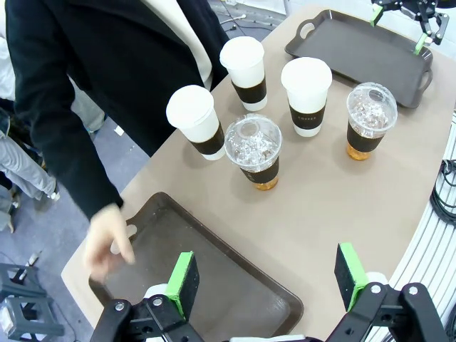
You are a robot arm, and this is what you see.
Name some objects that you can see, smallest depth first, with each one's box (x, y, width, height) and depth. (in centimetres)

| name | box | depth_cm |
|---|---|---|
| clear plastic cup | [346, 83, 52, 77] | 36.6 |
| clear plastic cup | [225, 114, 57, 76] | 38.7 |
| white paper cup | [281, 57, 51, 80] | 40.2 |
| white paper cup | [166, 86, 59, 74] | 44.0 |
| brown serving tray | [90, 192, 214, 149] | 44.3 |
| white paper cup | [220, 36, 47, 75] | 46.7 |
| brown serving tray | [285, 10, 148, 98] | 61.1 |

